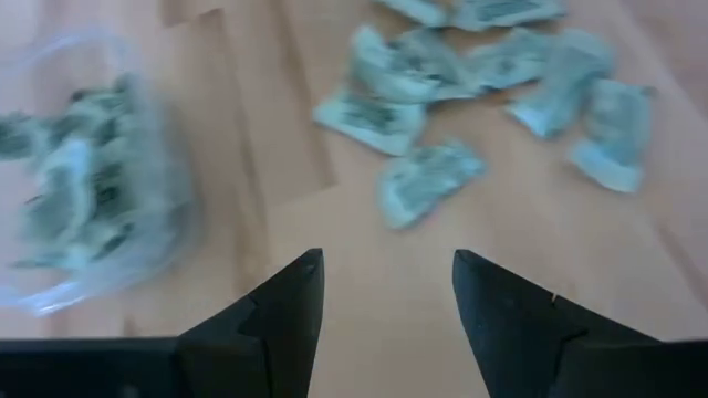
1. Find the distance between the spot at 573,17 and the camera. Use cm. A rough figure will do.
20 centimeters.
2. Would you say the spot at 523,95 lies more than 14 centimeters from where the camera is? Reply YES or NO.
YES.
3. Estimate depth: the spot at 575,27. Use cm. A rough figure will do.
19 centimeters.
